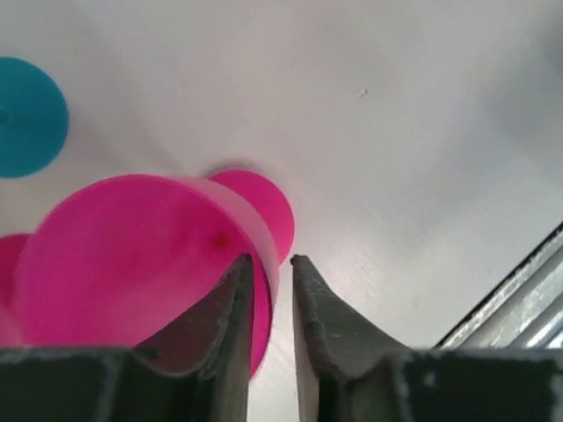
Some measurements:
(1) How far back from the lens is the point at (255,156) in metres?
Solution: 0.316 m
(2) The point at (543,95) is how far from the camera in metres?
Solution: 0.342 m
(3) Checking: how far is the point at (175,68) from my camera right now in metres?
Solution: 0.302 m
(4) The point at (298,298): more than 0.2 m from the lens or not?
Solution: No
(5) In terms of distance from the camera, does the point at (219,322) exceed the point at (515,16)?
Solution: No
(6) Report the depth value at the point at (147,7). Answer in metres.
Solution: 0.295 m
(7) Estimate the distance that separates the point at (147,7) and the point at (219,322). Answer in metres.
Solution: 0.264 m
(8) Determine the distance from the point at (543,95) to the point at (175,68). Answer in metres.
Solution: 0.266 m
